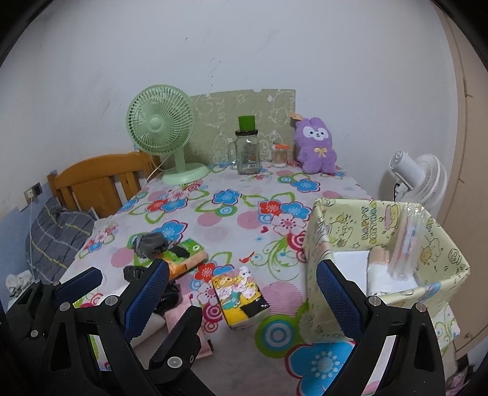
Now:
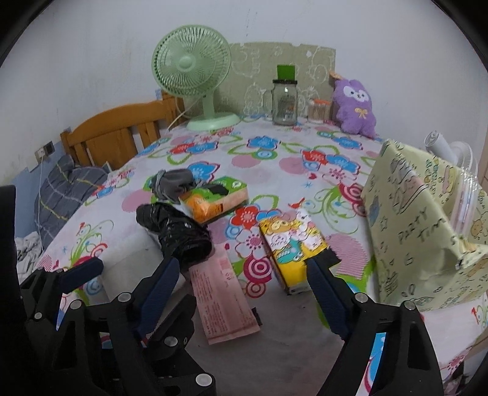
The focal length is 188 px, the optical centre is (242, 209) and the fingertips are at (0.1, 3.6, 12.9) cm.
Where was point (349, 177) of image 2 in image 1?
[299, 225]
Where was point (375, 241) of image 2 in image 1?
[308, 286]
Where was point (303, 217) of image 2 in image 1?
[244, 274]
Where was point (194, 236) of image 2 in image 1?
[165, 291]
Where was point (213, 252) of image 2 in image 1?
[181, 301]
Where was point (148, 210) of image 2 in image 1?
[132, 272]
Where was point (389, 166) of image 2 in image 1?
[314, 227]
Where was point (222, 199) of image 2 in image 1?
[185, 260]
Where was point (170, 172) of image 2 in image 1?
[147, 236]
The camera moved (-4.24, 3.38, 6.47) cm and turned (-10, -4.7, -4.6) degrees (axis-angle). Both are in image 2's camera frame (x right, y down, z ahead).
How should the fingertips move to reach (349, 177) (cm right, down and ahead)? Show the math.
Match in image 1: (299, 225)
Lens distortion: too large to triangulate
Depth by eye ~ 27.6 cm
Right of the camera ~ 18.0 cm
Down from the camera ~ -5.3 cm
Offset = (right, down, depth) - fingertips = (18.0, -5.3, 27.6) - (0.1, 3.6, 12.9) = (17.9, -8.9, 14.7) cm
Between the fingers? no
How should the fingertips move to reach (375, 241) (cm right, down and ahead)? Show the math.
Match in image 1: (308, 286)
Lens distortion: too large to triangulate
Depth by eye ~ 15.6 cm
Right of the camera ~ 13.6 cm
Down from the camera ~ 3.3 cm
Offset = (right, down, depth) - fingertips = (13.6, 3.3, 15.6) - (0.1, 3.6, 12.9) = (13.5, -0.3, 2.7) cm
Between the fingers? no
